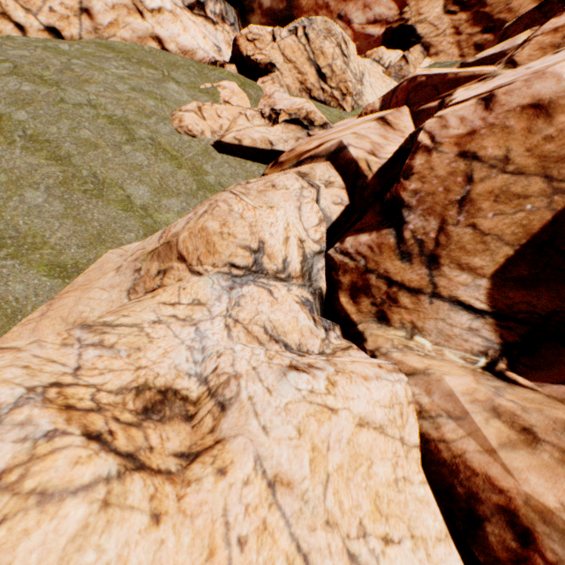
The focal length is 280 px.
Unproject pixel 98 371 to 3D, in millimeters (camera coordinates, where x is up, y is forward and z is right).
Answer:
(-1155, 3678, -2396)

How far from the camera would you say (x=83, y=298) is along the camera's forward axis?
7.29 meters

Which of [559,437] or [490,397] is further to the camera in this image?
[490,397]

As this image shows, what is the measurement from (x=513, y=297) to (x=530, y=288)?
324 millimetres

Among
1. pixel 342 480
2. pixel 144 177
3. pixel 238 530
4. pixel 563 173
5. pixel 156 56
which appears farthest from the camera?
pixel 156 56

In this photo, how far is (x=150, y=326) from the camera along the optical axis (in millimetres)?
4863

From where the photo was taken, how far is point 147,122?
40.9ft

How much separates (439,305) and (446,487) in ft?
10.4

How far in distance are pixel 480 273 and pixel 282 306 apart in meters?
4.09

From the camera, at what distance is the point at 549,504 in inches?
127

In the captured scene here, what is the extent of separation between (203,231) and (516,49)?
12.8 m

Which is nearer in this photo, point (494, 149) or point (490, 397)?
point (490, 397)

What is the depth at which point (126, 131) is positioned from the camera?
38.7 feet

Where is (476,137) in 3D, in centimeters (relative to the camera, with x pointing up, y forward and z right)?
(295, 574, 394)

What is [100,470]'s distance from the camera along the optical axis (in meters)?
2.39

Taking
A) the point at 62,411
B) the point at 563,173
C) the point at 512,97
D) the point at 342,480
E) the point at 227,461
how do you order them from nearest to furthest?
1. the point at 62,411
2. the point at 227,461
3. the point at 342,480
4. the point at 563,173
5. the point at 512,97

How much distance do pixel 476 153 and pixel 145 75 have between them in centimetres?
1724

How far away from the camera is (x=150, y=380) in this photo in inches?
151

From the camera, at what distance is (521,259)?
5.52 metres

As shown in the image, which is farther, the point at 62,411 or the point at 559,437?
the point at 559,437

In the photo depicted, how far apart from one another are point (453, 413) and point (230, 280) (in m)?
4.71

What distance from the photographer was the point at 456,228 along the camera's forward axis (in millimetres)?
5738

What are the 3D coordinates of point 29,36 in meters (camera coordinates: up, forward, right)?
(14.60, 16.78, -15.02)
